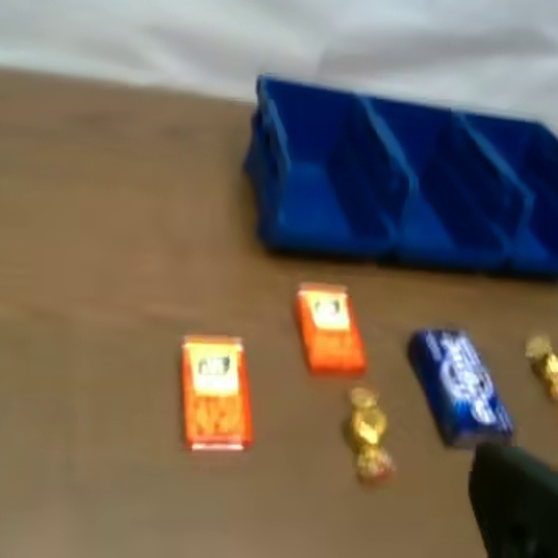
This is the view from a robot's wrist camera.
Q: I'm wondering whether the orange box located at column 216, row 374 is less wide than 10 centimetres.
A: yes
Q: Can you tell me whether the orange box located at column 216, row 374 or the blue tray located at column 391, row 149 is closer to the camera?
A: the orange box
